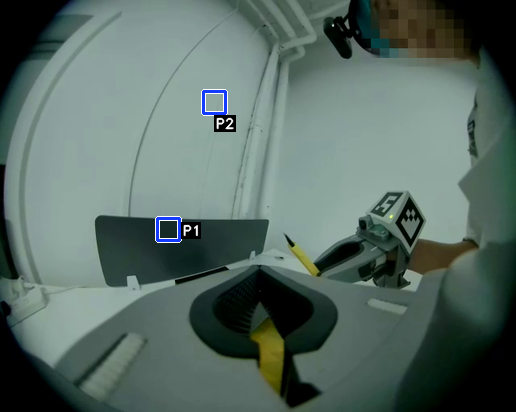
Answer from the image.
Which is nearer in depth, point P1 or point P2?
Point P1.

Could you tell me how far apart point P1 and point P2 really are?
Approx. 63.6 centimeters.

